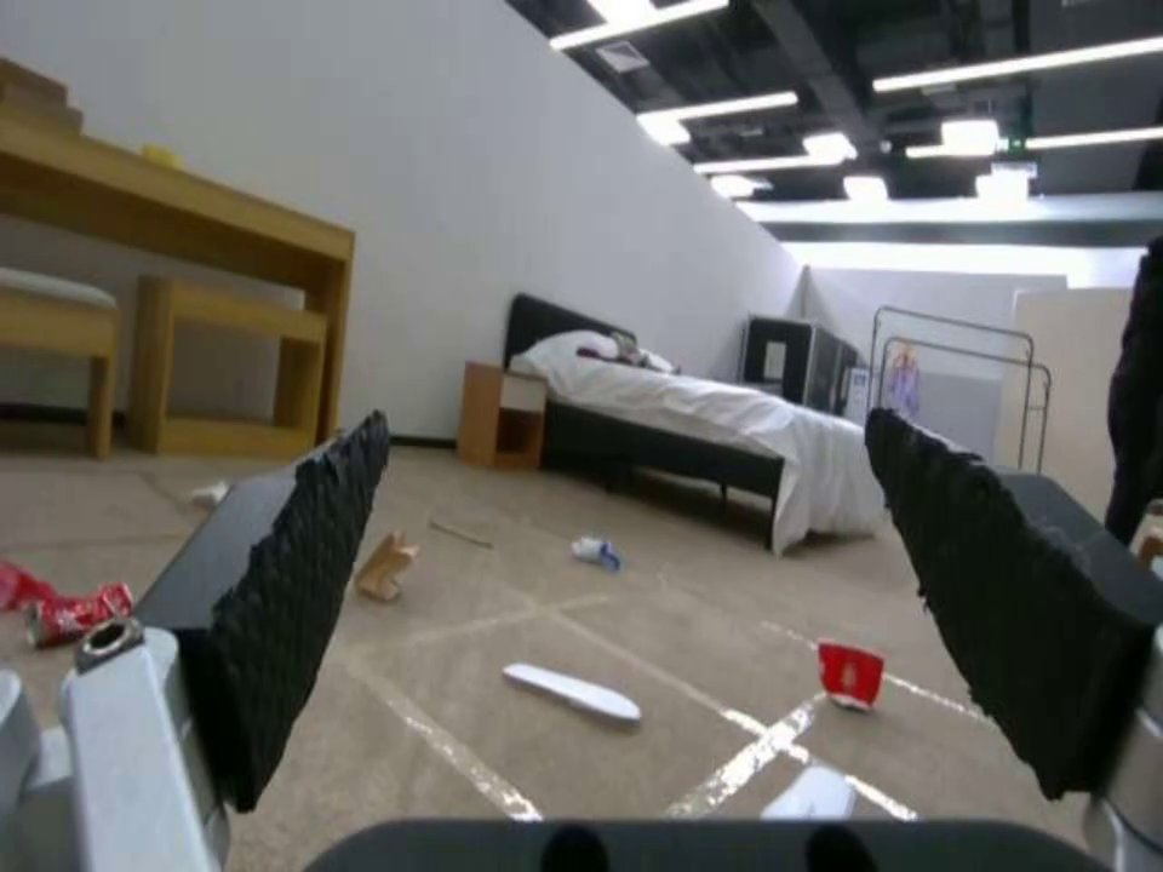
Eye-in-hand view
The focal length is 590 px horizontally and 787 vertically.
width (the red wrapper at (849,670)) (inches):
5.2
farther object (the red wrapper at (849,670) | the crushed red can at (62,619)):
red wrapper
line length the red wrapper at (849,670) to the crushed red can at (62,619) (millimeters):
1438
